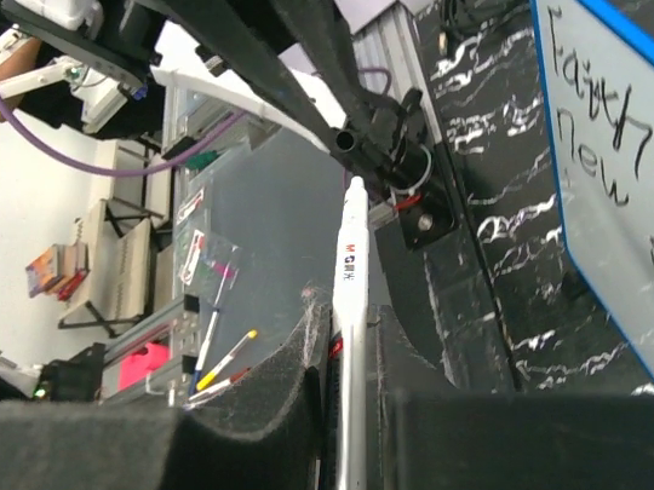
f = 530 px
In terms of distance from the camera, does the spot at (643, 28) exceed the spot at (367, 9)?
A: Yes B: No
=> B: No
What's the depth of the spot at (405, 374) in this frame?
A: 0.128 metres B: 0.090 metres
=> B: 0.090 metres
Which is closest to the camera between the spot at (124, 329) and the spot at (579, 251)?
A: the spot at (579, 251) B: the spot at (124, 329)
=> A: the spot at (579, 251)
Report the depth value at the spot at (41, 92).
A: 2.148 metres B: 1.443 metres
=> B: 1.443 metres
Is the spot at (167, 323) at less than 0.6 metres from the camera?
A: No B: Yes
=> A: No
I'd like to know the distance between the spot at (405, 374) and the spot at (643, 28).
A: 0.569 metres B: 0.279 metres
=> A: 0.569 metres
